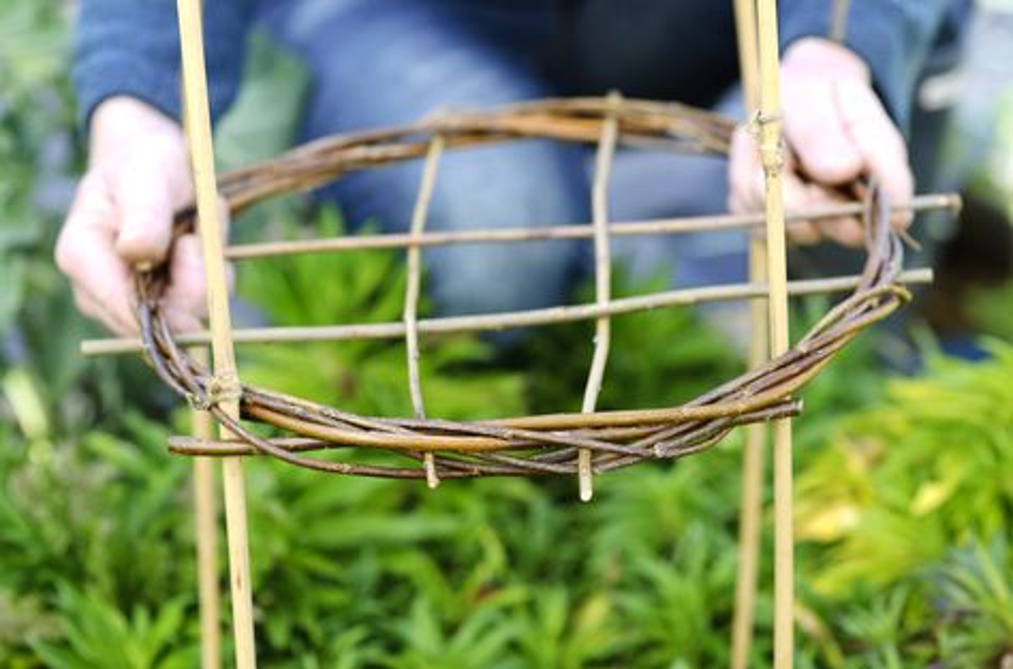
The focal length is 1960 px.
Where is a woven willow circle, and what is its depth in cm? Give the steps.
Location: (509, 432)
Endpoints: (150, 355), (900, 291)
Apparent size = sqrt((900 - 150)**2 + (355 - 291)**2) = 753 px
Real size ~ 36.0 cm
Depth = focal length * real size / apparent size = 1960 * 36.0 / 753 = 93.7 cm
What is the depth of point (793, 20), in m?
1.168
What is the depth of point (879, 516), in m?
1.306
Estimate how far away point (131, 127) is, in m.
1.166
